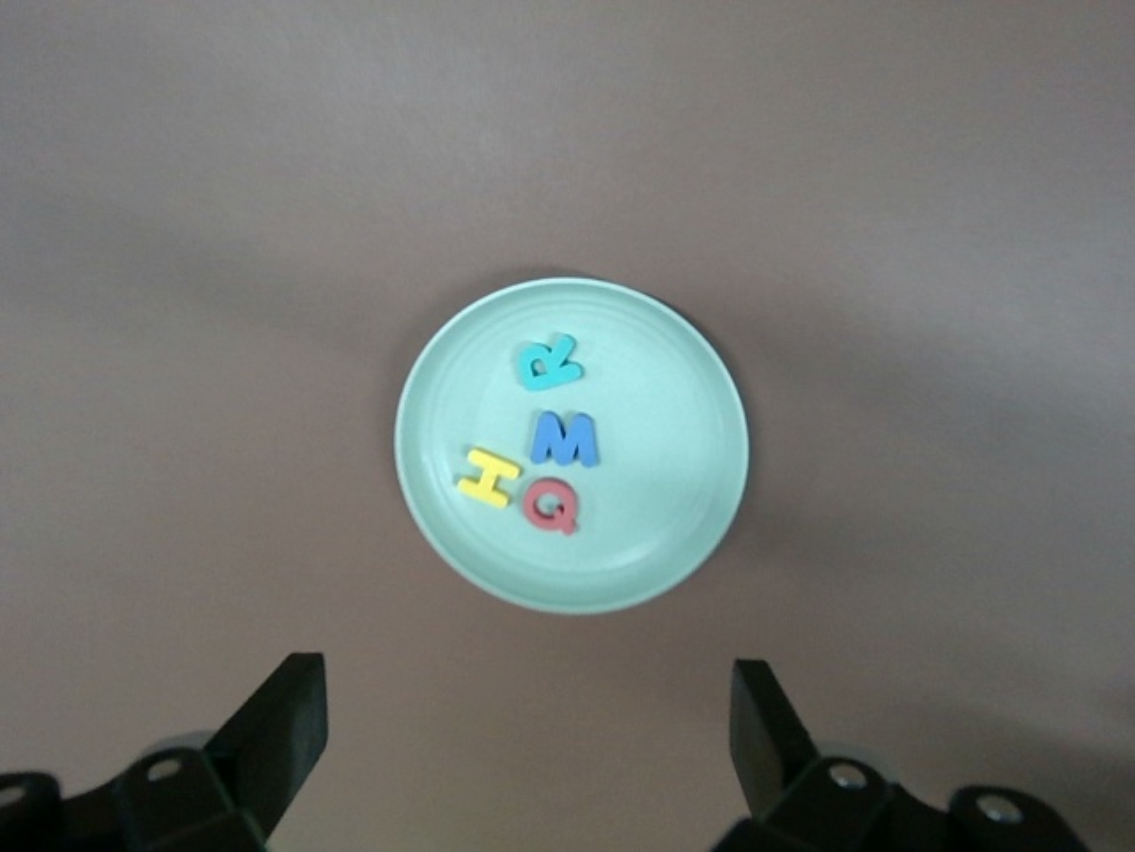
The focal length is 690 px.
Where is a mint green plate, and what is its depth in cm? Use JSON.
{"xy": [660, 497], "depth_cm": 41.5}
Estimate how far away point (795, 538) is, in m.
0.423
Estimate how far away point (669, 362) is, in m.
0.390
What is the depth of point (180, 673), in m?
0.490
